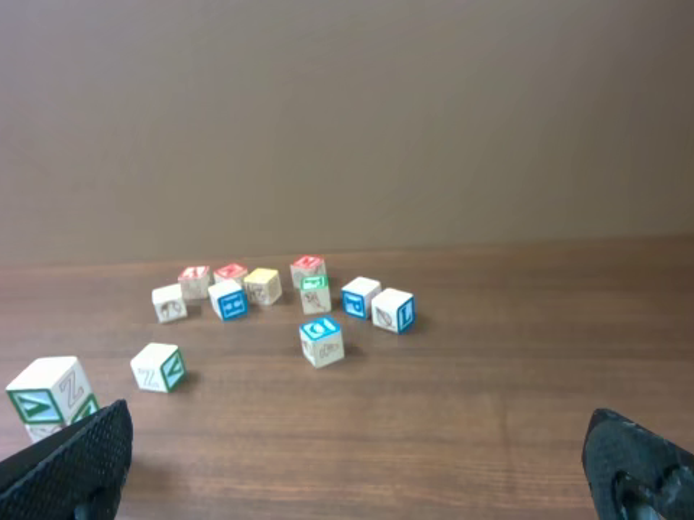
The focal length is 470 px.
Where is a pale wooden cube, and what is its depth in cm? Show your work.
Location: (158, 367)
Edge pixels: (150, 344), (167, 392)
Apparent span = √((167 − 150)² + (392 − 344)²) = 51 px
Actual span ≈ 4.6 cm
Distance = focal length × actual span ÷ apparent span = 470 × 4.6 ÷ 51 = 42.4 cm
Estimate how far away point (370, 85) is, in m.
0.556
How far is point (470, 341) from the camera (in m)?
0.435
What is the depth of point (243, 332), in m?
0.485
